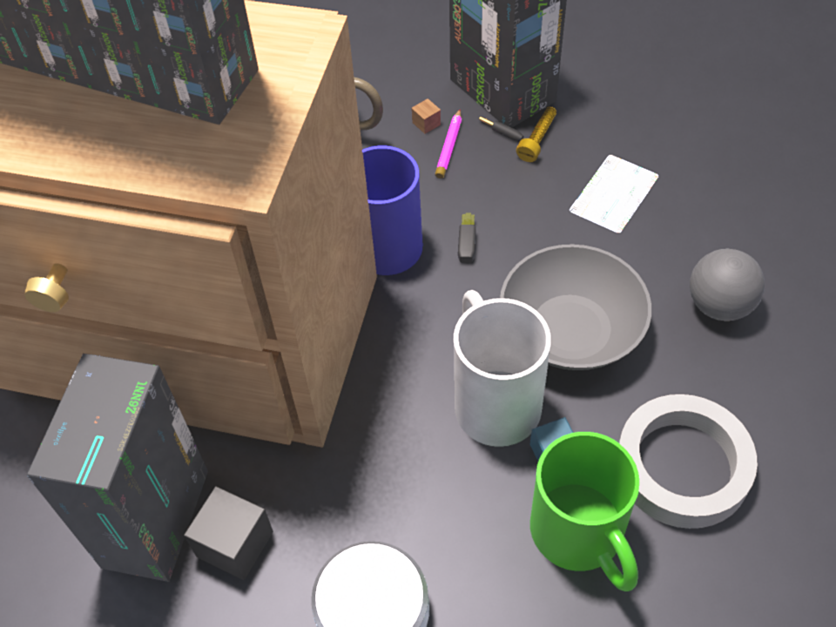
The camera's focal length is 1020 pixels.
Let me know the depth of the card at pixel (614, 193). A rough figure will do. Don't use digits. thirty-nine inches
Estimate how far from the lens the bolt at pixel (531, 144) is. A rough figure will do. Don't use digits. thirty-nine inches
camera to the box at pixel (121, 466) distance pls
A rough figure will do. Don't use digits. twenty-six inches
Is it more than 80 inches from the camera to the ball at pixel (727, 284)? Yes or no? no
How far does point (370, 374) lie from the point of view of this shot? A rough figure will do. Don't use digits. thirty-five inches
